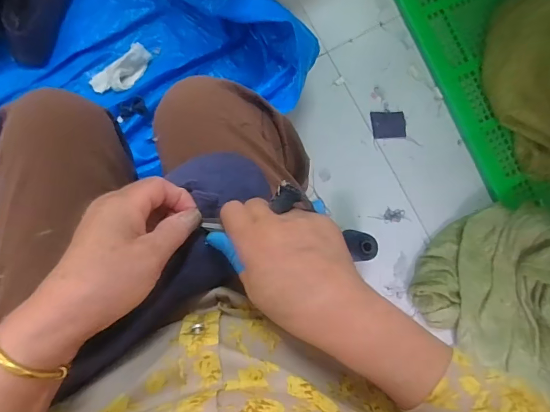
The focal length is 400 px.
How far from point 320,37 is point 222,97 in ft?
2.034

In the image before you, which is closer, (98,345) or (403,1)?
(98,345)

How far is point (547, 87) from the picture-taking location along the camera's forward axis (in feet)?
2.691

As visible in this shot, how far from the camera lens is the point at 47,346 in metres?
0.230

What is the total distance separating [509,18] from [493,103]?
197mm

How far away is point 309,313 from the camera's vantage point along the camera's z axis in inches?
10.93

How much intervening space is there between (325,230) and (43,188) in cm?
24.7

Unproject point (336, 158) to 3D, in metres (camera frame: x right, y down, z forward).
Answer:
(0.139, -0.107, 0.900)

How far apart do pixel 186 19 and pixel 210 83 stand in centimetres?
56.8

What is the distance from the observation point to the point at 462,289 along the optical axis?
87.0 centimetres

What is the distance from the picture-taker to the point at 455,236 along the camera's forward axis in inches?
35.61

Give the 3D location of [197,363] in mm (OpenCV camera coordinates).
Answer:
(-56, 114, 291)

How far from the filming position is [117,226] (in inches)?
10.36

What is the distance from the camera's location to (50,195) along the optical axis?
35.1 centimetres

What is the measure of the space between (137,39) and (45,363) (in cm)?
79.3

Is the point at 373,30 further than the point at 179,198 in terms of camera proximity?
Yes

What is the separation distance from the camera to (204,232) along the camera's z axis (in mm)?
323

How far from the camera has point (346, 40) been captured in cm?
92.9

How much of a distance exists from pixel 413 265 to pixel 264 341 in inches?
25.82

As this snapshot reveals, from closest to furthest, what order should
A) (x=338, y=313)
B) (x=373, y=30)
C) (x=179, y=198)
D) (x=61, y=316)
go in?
(x=61, y=316) → (x=338, y=313) → (x=179, y=198) → (x=373, y=30)

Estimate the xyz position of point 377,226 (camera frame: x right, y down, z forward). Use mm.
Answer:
(230, 47, 899)

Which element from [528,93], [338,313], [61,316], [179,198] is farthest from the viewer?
[528,93]

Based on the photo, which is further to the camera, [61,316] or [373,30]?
[373,30]
